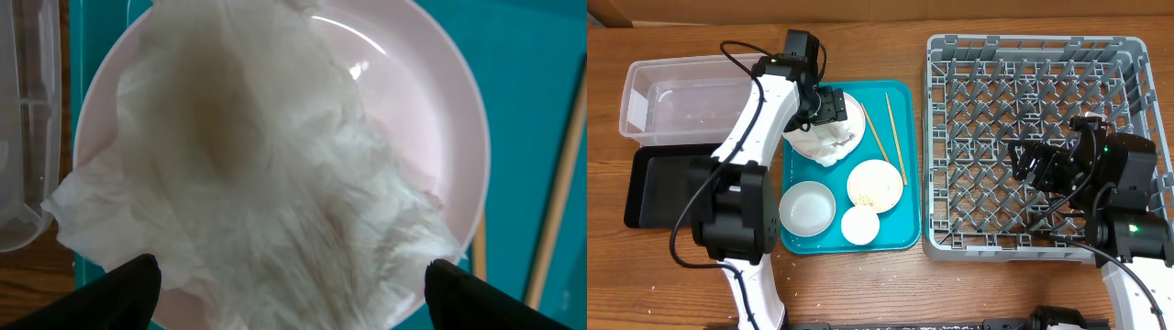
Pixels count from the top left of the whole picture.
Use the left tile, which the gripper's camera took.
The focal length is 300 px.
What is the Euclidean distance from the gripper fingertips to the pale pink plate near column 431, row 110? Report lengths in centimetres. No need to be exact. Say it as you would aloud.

Eleven centimetres.

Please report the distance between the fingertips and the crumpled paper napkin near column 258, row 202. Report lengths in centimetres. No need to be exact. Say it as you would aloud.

Five centimetres.

